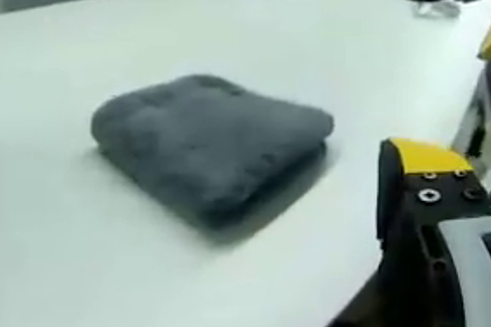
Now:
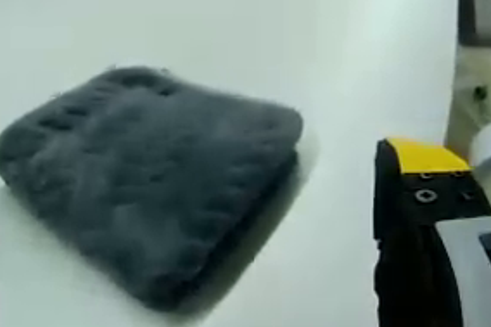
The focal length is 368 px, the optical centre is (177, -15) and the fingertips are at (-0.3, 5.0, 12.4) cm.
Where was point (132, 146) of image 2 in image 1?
[205, 120]
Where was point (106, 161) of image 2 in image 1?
[185, 127]
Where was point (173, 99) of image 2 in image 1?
[239, 98]
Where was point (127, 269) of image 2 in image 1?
[193, 192]
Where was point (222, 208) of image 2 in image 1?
[267, 161]
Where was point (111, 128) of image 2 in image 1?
[191, 108]
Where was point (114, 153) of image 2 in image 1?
[192, 122]
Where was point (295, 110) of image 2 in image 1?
[329, 114]
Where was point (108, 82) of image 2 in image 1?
[191, 81]
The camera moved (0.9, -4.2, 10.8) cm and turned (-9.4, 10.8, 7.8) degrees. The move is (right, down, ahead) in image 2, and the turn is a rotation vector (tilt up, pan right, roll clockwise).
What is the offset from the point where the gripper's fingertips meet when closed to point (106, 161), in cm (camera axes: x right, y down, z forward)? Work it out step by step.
Same point in image 1: (185, 127)
Lens distortion: too large to triangulate
Depth ~ 22.5 cm
Right of the camera ~ -4.8 cm
Down from the camera ~ 11.9 cm
From the fingertips = (right, down, depth) - fingertips = (-4.8, 11.9, 22.5) - (-0.3, 5.0, 12.4) = (-4.5, 6.9, 10.1) cm
Between the fingers? no
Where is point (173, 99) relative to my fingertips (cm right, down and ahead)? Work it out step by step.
Same point in image 1: (239, 98)
Lens distortion: small
With the camera's turn undone = (239, 98) rotated by (9.4, -10.8, -7.8) degrees = (178, 29)
Disparity in y = 29 - 99 = -70 px
Pixels from centre = 29 - (-15) = 44 px
Depth = (focal length * move down - pixels from centre * move ahead) / disparity = (368 * (-4.2) - 44 * 10.8) / (-70) = (-1545.6 - 475.2) / (-70) = -2020.8 / (-70) = 28.9 cm
Right of the camera ~ -0.3 cm
Down from the camera ~ 9.2 cm
From the fingertips = (right, down, depth) - fingertips = (-0.3, 9.2, 28.9) - (-0.3, 5.0, 12.4) = (0.0, 4.2, 16.5) cm
Between the fingers? no
